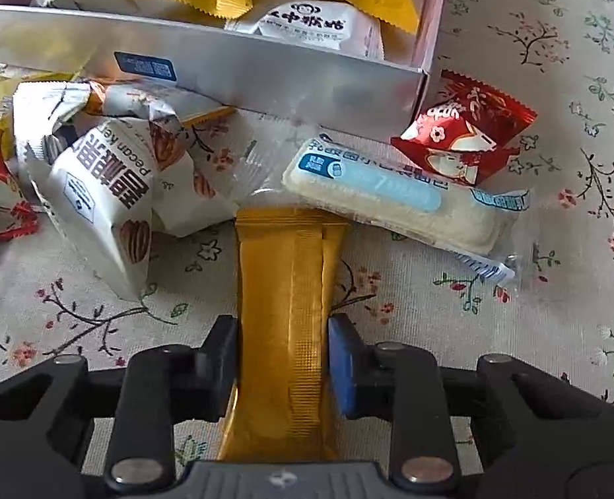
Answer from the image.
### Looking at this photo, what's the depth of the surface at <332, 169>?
174 mm

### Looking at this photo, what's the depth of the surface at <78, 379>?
82 mm

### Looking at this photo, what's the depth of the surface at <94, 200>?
142 mm

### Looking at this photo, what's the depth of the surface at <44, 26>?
194 mm

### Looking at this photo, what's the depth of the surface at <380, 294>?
179 mm

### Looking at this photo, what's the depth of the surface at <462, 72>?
235 mm

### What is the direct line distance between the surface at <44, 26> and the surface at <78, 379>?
191 mm

